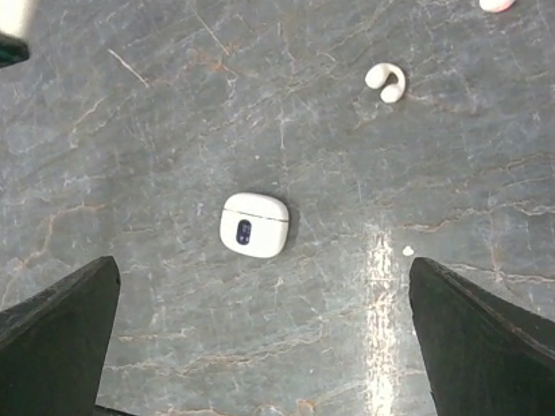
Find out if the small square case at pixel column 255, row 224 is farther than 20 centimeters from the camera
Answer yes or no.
yes

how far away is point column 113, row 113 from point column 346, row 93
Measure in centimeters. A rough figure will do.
approx. 23 centimeters

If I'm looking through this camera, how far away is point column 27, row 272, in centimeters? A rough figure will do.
approx. 54 centimeters

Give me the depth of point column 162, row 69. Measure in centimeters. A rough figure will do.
approx. 46 centimeters

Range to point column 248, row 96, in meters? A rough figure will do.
approx. 0.42 meters

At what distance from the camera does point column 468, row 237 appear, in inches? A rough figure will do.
approx. 13 inches

